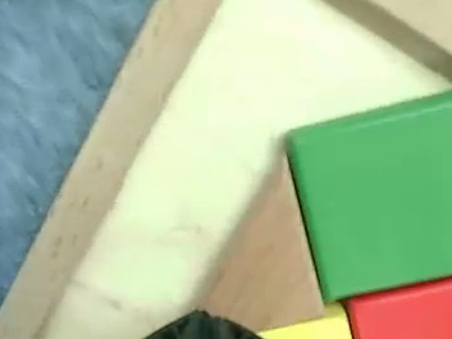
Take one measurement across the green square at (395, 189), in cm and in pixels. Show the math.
Actual size ≈ 3.5 cm
Edges: (379, 108), (415, 281)
Size in pixels = √((415 - 379)² + (281 - 108)²) = 177 px
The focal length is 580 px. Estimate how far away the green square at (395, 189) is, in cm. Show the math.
Depth = focal length · actual size / size in pixels = 580 · 3.5 / 177 = 11.5 cm
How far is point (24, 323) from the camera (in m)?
0.12
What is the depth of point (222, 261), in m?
0.12
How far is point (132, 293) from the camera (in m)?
0.13
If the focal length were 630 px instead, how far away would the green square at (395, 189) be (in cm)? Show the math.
Depth = focal length · actual size / size in pixels = 630 · 3.5 / 177 = 12.5 cm
